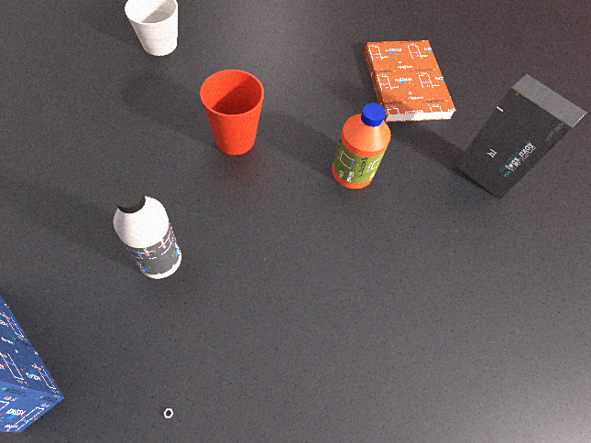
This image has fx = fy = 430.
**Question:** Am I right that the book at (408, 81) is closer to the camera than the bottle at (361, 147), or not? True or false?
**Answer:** False.

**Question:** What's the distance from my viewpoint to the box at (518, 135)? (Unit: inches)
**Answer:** 23.2 in.

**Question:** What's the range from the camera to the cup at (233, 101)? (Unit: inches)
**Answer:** 26.2 in.

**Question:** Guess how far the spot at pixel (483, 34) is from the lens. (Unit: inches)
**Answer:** 34.2 in.

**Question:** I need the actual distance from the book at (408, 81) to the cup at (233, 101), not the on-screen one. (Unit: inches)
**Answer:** 12.5 in.

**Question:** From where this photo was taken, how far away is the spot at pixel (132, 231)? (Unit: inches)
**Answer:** 18.1 in.

